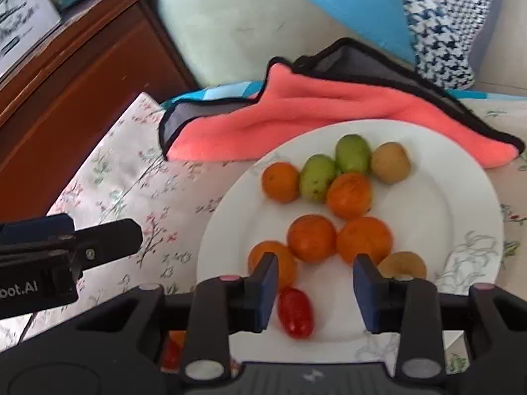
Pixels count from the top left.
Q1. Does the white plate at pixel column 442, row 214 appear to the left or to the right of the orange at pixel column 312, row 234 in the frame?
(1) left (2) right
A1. 2

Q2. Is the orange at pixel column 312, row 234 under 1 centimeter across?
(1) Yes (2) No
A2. 2

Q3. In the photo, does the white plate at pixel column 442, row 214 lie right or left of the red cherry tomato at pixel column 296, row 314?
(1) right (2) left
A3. 1

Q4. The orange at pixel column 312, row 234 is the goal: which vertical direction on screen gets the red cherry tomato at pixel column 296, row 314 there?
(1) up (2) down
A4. 1

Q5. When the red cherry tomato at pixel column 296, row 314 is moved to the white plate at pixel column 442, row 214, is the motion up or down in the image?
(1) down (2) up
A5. 2

